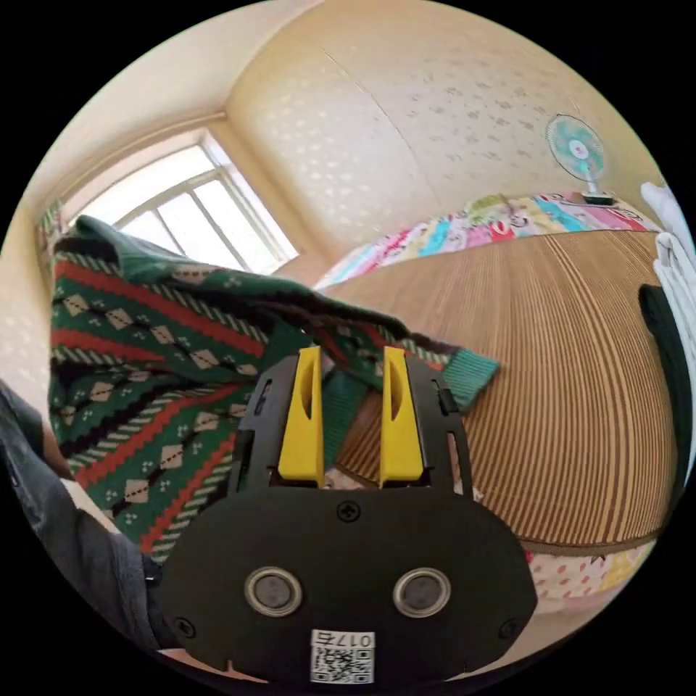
Along the optical axis, what's the offset from the spot at pixel (x=362, y=204) to the spot at pixel (x=304, y=206)?

0.23m

How far from the spot at pixel (x=336, y=187) is the spot at pixel (x=304, y=206)?

0.44m

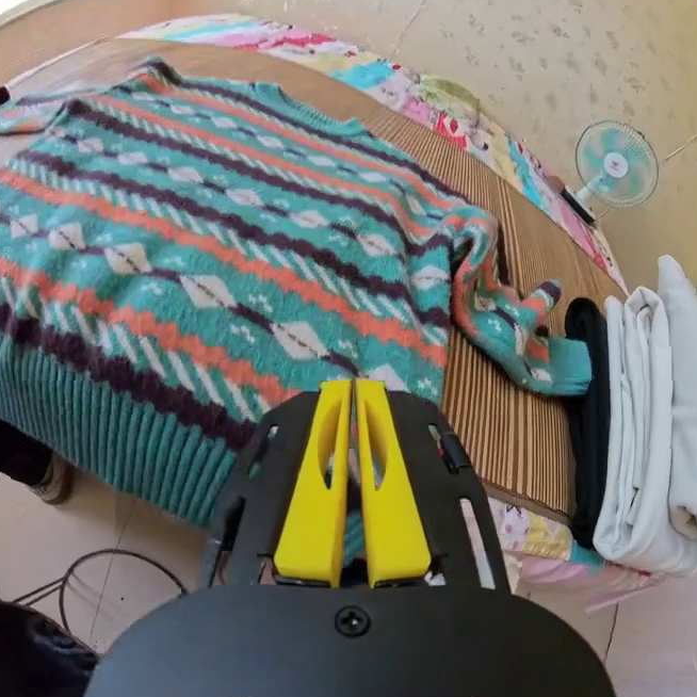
Along the optical axis, what's the offset from the spot at pixel (x=323, y=349) to the spot at pixel (x=460, y=346)?

0.10m

How far from the spot at pixel (x=412, y=358) is the spot at pixel (x=407, y=210)?

0.23m

